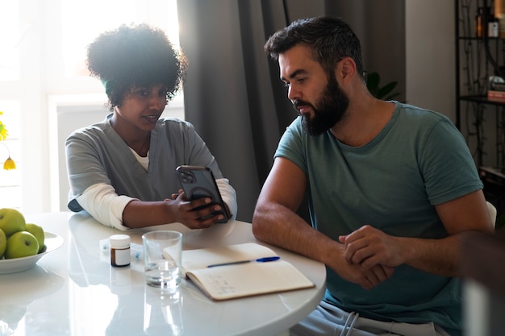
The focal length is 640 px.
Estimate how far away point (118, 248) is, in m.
1.339
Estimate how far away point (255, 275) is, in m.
1.271
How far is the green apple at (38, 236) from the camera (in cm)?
134.0
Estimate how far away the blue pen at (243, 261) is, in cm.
134.8
